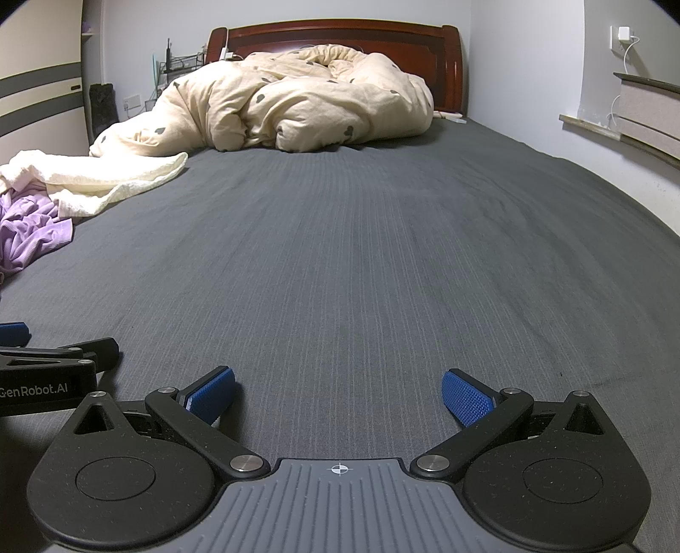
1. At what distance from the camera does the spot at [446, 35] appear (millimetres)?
1299 millimeters.
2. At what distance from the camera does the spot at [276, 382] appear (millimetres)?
153 millimeters.
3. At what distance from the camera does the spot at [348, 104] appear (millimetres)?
533 millimeters.
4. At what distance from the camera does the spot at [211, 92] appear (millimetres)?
540 millimeters.
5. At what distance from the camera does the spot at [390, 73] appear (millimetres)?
647 millimeters.
